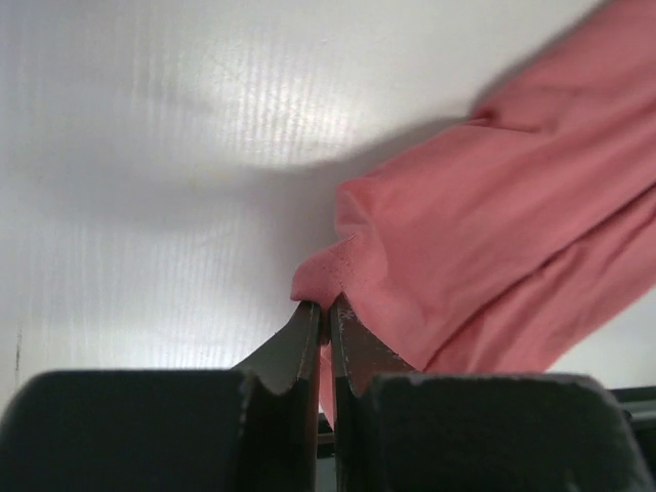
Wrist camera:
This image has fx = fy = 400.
From the viewpoint of this photo, the surface at x=79, y=222 is 6.5 inches away.
Looking through the camera, the surface at x=622, y=247 is about 11.1 inches away.
The range from the camera to the surface at x=173, y=322 is 7.8 inches.
In camera coordinates, the surface at x=394, y=235 has a depth of 8.4 inches.
The direct distance between the surface at x=79, y=222 and the surface at x=622, y=247 works out to 13.2 inches.
Measured from the camera, the surface at x=401, y=255 is 8.7 inches away.
From the viewpoint of this photo, the surface at x=407, y=159 is 7.7 inches away.
Measured in 3D, the distance from the surface at x=401, y=255 to the surface at x=173, y=322 is 4.9 inches.
